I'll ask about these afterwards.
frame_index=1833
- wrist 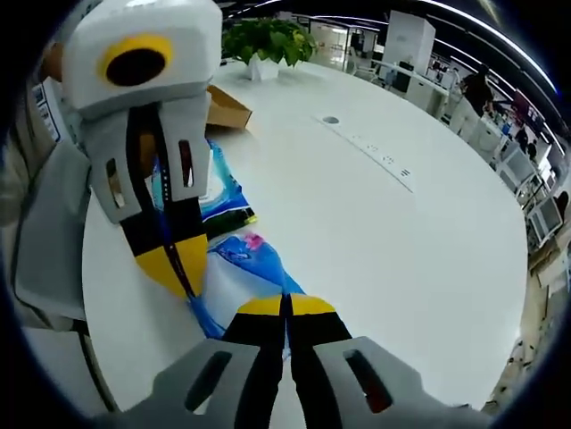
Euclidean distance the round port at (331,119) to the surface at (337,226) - 29.9 cm
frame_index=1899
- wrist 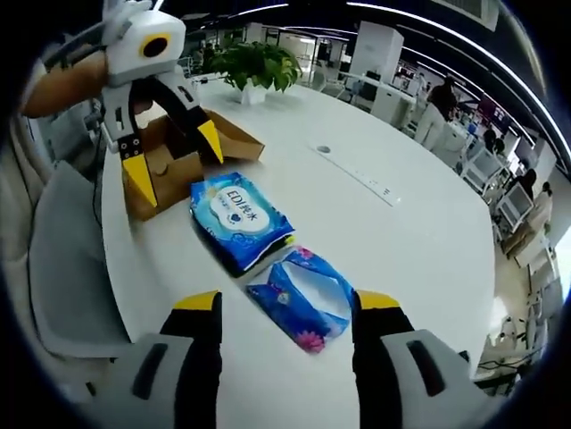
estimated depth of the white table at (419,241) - 33.5 cm
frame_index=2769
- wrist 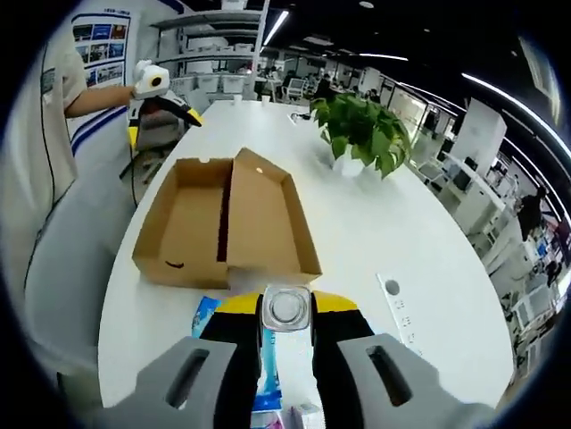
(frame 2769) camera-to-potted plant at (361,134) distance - 50.4 cm
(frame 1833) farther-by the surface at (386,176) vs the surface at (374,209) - 4.3 cm
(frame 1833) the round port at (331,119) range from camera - 40.4 cm
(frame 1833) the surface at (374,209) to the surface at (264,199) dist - 15.5 cm
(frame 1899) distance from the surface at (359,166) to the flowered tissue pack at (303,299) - 40.5 cm
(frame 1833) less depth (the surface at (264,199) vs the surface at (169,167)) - the surface at (169,167)
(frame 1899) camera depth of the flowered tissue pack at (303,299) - 18.7 cm
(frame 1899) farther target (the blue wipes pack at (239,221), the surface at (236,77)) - the surface at (236,77)
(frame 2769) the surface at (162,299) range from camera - 24.7 cm
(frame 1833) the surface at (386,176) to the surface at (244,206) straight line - 24.5 cm
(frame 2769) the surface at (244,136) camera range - 78.3 cm
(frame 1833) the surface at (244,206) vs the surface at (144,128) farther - the surface at (244,206)
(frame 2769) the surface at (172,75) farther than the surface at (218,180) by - 167.5 cm
